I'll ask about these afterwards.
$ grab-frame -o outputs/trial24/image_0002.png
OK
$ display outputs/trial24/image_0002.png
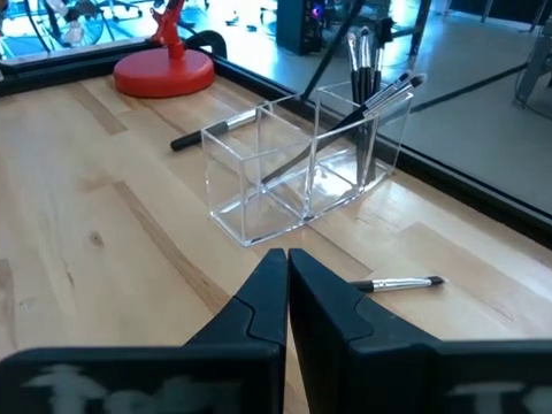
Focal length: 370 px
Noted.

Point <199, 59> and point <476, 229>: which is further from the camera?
point <199, 59>
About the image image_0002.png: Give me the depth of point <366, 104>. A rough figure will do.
around 0.30m
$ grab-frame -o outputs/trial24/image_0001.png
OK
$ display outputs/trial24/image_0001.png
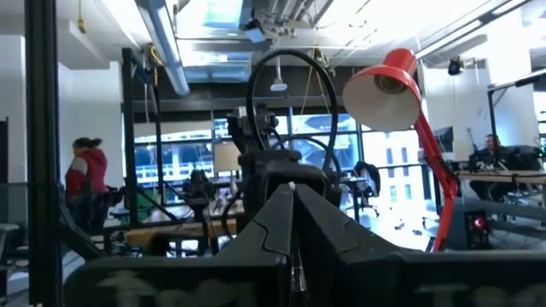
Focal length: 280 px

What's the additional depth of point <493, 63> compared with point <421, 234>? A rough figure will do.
around 0.81m
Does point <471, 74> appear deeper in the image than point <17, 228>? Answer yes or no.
yes
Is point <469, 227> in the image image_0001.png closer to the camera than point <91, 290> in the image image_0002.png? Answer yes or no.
no
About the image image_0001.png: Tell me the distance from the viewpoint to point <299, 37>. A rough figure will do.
around 4.05m
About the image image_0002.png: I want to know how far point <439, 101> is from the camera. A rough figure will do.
around 2.62m
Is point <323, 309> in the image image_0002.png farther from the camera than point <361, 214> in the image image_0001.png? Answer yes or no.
no
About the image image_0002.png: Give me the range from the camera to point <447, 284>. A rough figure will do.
around 0.27m
